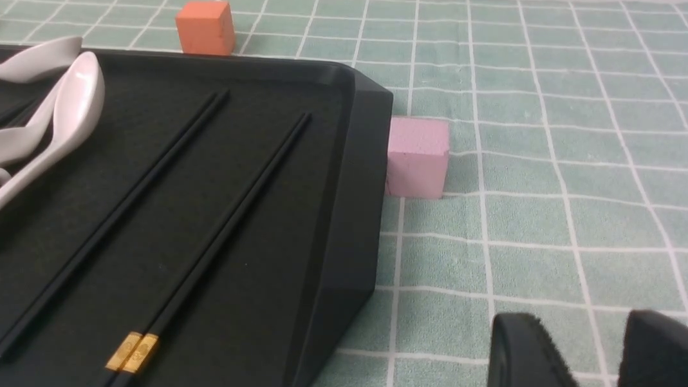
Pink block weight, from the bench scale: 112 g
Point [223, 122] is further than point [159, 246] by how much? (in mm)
101 mm.
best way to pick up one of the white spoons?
grip it gently by the handle
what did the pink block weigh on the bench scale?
112 g
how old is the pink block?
can't tell from a photo
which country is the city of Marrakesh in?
Marrakesh is in Morocco.
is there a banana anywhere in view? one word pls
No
